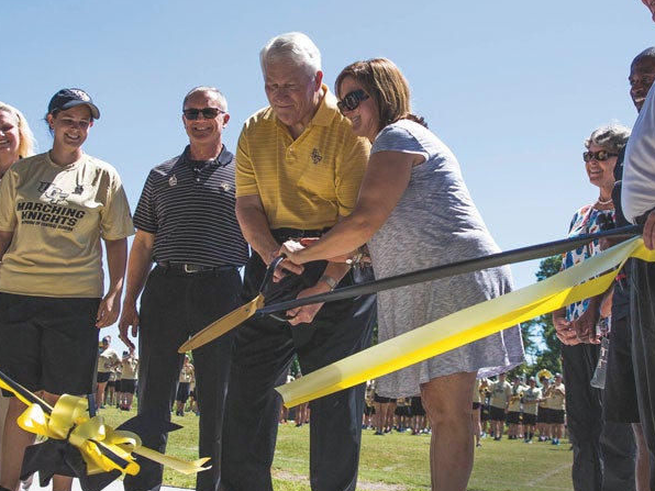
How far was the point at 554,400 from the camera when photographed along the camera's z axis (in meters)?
32.9

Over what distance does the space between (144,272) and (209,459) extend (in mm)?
1245

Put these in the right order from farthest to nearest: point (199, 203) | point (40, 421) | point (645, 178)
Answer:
point (199, 203) > point (40, 421) > point (645, 178)

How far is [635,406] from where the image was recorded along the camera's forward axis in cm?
393

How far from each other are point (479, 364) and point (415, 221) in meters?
0.63

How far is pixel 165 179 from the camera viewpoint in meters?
5.27

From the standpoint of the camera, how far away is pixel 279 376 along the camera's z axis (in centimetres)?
437

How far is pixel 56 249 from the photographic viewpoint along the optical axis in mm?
4753

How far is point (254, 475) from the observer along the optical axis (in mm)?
4220

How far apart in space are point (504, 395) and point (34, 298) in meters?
29.9

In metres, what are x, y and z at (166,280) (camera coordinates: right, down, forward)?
(-0.85, 0.19, 4.99)

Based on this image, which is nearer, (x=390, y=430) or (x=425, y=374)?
(x=425, y=374)

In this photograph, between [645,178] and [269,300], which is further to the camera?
[269,300]

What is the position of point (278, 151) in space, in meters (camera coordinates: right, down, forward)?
(-0.23, -0.44, 4.38)

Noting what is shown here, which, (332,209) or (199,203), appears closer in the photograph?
(332,209)

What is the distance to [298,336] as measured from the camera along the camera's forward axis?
4.18 m

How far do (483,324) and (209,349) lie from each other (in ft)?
7.02

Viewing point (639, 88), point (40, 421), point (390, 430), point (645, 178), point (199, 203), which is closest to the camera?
point (645, 178)

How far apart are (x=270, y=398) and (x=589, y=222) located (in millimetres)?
1866

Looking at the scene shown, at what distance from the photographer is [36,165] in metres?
4.94

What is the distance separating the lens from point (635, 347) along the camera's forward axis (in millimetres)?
3061

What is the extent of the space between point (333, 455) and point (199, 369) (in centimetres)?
110

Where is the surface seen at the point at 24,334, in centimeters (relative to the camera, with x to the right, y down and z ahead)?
(-151, 44, 469)
